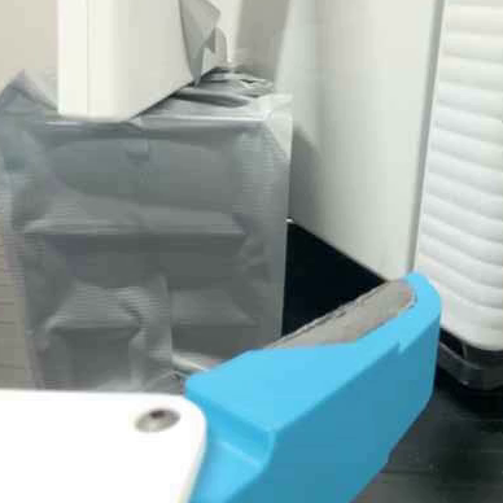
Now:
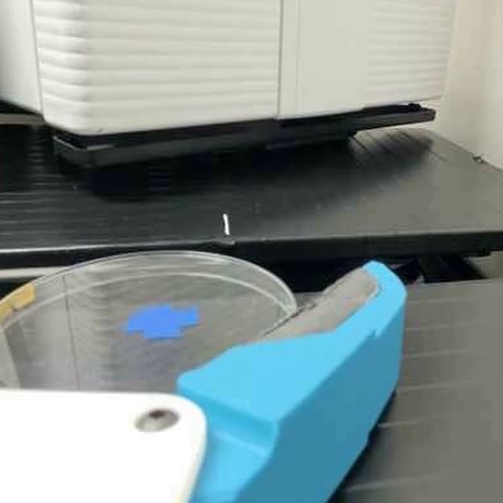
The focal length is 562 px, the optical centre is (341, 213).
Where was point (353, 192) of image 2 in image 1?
out of view
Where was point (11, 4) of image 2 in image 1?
[374, 140]
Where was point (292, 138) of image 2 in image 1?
out of view
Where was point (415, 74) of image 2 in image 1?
out of view
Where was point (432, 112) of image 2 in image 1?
out of view
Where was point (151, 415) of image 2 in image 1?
on the gripper
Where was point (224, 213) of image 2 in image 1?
out of view
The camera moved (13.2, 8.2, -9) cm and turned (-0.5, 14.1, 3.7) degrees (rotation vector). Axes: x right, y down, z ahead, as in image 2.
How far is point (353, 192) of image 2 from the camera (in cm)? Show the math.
In image 1: out of view, so can't triangulate
Estimated depth ≈ 34.4 cm
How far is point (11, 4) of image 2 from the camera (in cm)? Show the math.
In image 1: (374, 140)
Lens distortion: too large to triangulate
Estimated depth ≈ 30.1 cm
